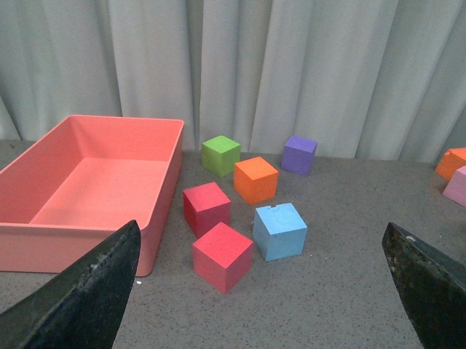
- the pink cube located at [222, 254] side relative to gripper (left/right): left
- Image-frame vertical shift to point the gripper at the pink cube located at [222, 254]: down
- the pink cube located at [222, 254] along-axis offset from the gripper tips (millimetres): 199
